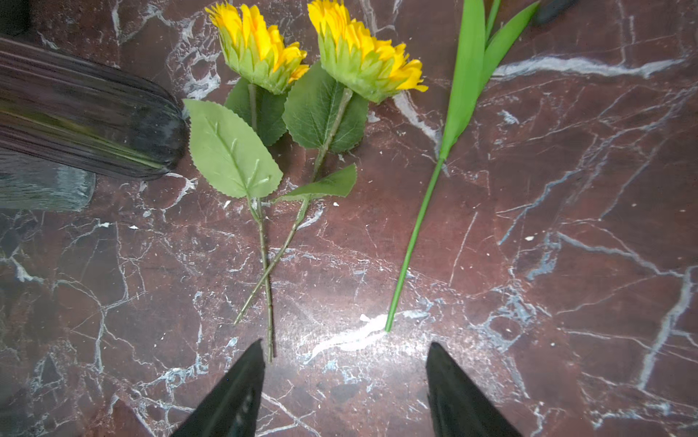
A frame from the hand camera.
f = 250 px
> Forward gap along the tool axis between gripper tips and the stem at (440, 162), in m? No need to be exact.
0.14 metres or so.
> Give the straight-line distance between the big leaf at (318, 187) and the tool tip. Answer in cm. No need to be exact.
That's about 13 centimetres.
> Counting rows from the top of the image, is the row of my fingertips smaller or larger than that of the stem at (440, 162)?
The row number is larger for the fingertips.
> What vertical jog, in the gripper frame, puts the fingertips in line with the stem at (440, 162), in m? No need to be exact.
It's 0.03 metres up.
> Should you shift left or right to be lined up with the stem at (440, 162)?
The answer is right.
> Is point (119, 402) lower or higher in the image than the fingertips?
Point (119, 402) is lower in the image.
